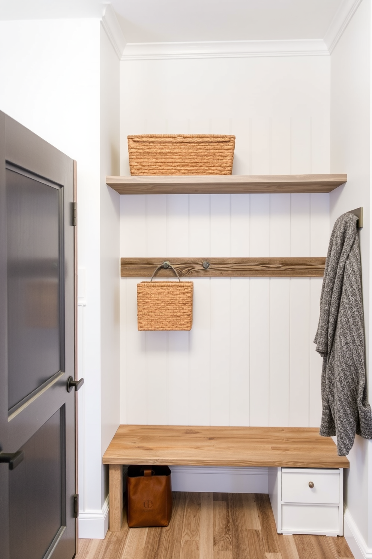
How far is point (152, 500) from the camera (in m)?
2.080
